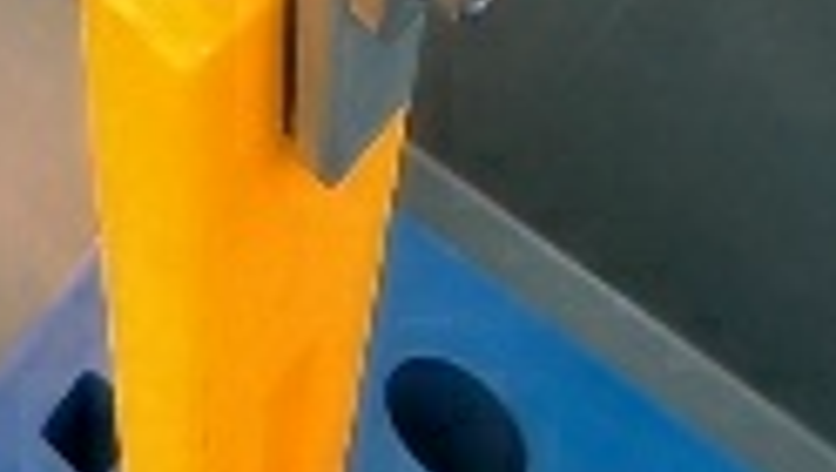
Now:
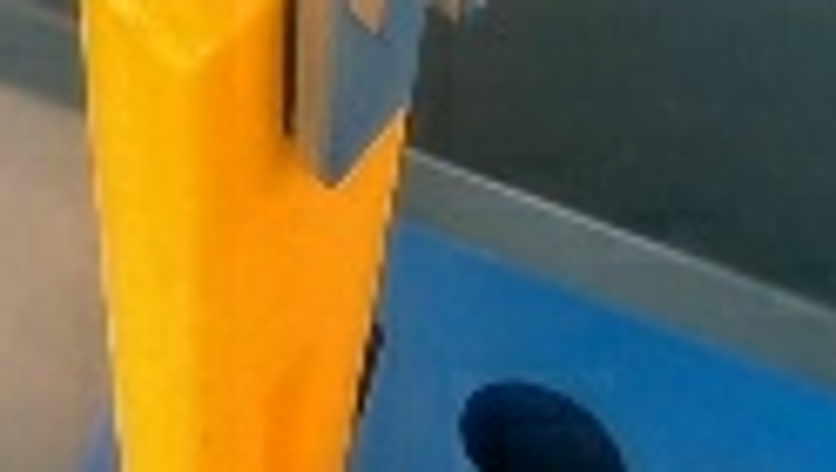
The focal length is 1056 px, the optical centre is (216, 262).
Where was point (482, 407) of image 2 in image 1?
[408, 373]
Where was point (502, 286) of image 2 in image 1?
[456, 278]
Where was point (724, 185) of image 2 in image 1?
[704, 266]
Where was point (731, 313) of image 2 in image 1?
[691, 389]
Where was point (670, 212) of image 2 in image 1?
[652, 278]
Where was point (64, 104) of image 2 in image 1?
hidden
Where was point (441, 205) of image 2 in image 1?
[439, 210]
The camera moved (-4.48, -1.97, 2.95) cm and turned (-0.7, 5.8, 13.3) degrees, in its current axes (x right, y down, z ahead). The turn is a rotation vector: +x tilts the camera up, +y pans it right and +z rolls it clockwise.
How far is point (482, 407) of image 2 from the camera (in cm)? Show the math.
In image 1: (408, 373)
Lens distortion: small, but non-square pixels can throw off triangulation
Depth ≈ 30.8 cm
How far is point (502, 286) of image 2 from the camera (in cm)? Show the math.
In image 1: (456, 278)
Lens distortion: small
With the camera's turn undone = (456, 278) rotated by (0.7, -5.8, -13.3) degrees = (343, 223)
Parallax in x = 343 - 502 = -159 px
Pixels from centre = 343 - 216 = 127 px
Depth = (focal length * move right - pixels from centre * move ahead) / parallax = (1056 * (-4.48) - 127 * 2.95) / (-159) = (-4730.88 - 374.65) / (-159) = -5105.53 / (-159) = 32.1 cm
